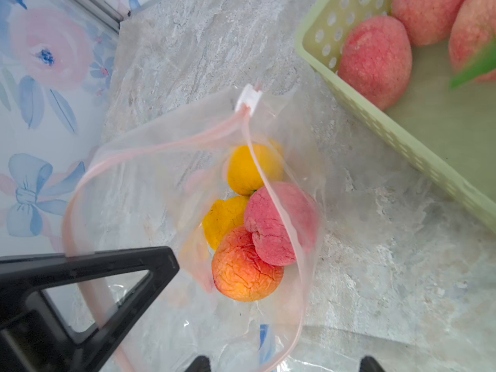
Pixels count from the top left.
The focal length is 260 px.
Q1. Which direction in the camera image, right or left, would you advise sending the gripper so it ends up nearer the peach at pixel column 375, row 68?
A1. right

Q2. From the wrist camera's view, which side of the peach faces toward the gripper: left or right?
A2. left

